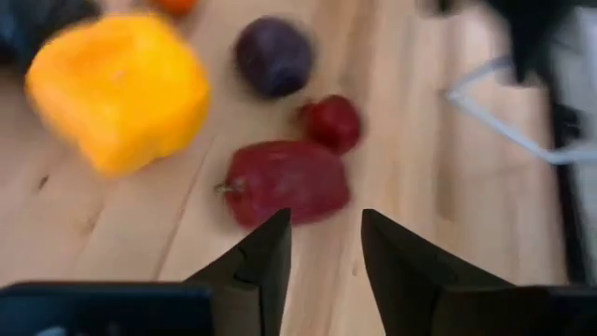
### How wide does the fruit at (272, 48) measure, in cm? Digits only.
5.7

### So how far away from us is the fruit at (272, 48) in this picture, in cm? Digits only.
20.7

